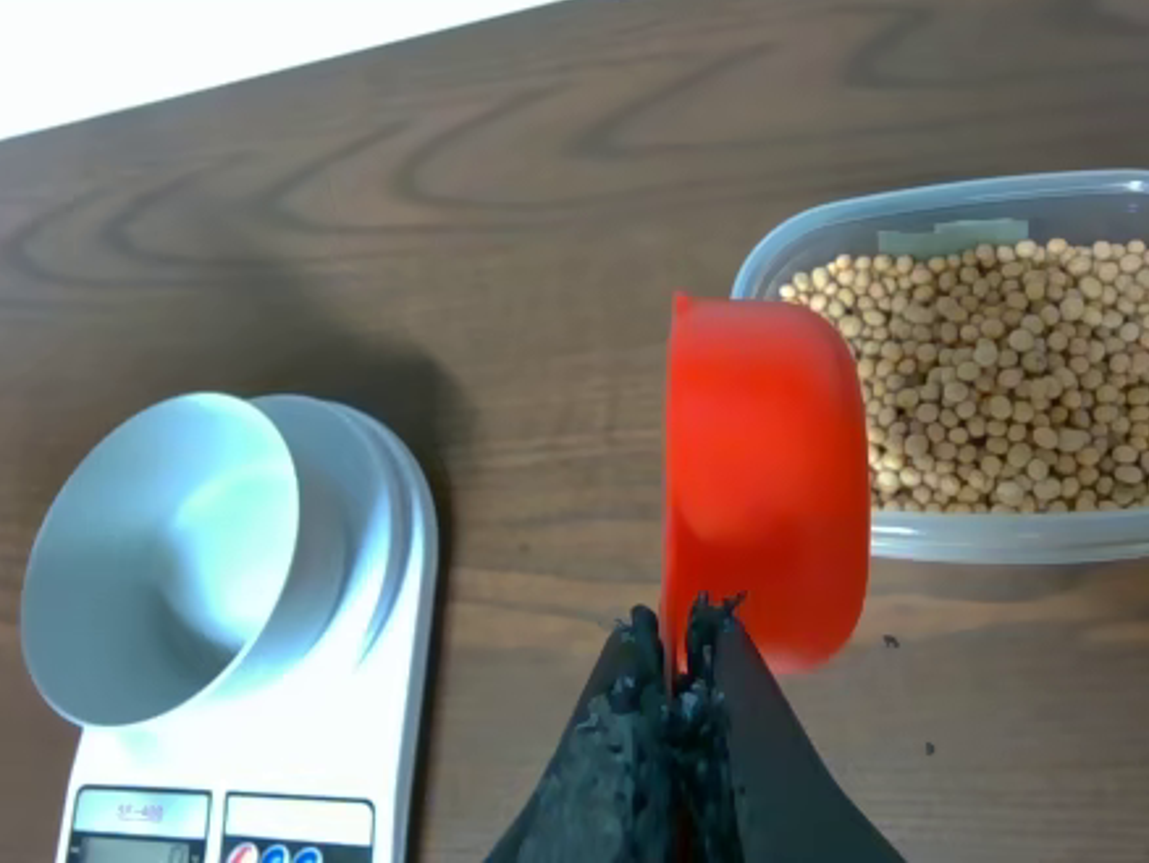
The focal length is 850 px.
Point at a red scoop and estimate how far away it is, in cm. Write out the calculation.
Location: (769, 494)
Endpoints: (668, 482), (867, 487)
Size in the image = sqrt((867 - 668)**2 + (487 - 482)**2) = 199 px
Real size ~ 2.7 cm
Distance from the camera = focal length * real size / size in the image = 850 * 2.7 / 199 = 11.5 cm
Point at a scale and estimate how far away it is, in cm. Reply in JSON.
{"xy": [261, 780], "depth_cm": 32.2}
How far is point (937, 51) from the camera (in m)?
0.389
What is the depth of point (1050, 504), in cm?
25.0
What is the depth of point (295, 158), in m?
0.489
